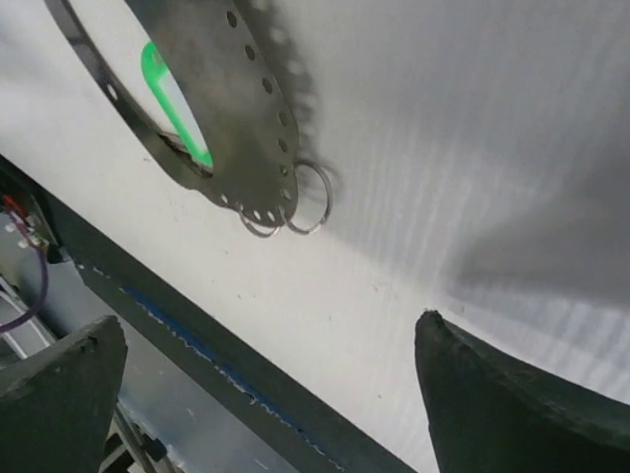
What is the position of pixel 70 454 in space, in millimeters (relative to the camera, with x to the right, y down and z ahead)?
(-50, 45, 102)

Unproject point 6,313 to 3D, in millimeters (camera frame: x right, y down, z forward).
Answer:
(-457, 114, 740)

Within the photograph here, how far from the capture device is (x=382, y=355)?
20.0 centimetres

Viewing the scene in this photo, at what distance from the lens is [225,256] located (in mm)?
243

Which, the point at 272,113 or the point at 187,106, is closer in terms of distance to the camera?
the point at 272,113

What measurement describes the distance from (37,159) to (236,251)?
212 mm

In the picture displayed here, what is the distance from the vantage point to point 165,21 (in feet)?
0.520

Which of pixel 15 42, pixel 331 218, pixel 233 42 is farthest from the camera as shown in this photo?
pixel 15 42

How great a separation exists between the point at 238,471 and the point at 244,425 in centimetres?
13.4

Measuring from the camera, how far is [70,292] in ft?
1.807

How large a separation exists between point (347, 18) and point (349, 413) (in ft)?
0.595

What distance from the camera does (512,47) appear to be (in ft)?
0.348

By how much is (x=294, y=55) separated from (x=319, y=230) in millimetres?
60

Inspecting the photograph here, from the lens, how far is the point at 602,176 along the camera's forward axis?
0.109 meters

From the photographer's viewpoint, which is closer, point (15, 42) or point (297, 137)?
point (297, 137)

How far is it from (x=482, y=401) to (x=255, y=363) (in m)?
0.213

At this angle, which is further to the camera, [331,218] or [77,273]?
[77,273]

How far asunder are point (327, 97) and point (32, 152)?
0.290 metres

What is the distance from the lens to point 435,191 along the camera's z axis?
13.9cm

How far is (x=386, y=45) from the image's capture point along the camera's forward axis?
0.124 metres

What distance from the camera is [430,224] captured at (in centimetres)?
14.7

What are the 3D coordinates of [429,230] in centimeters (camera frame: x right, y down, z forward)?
(3.1, -0.2, 14.8)

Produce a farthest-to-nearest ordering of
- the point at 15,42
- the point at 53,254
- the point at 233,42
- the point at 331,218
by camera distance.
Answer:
the point at 53,254 > the point at 15,42 > the point at 331,218 > the point at 233,42
